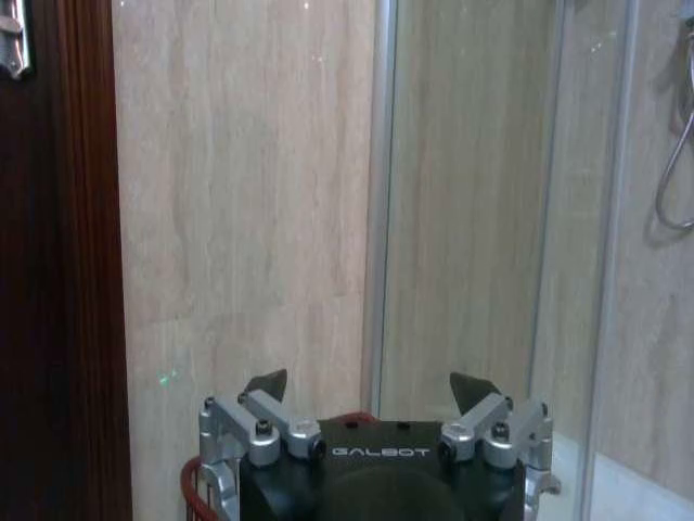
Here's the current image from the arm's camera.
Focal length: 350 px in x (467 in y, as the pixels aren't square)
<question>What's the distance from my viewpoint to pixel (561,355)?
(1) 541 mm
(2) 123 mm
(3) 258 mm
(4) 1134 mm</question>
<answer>1</answer>
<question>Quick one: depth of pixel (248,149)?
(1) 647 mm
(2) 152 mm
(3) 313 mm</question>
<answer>1</answer>
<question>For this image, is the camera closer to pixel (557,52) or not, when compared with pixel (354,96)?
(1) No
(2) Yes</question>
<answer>2</answer>
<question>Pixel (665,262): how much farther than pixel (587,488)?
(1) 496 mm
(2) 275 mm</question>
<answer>1</answer>
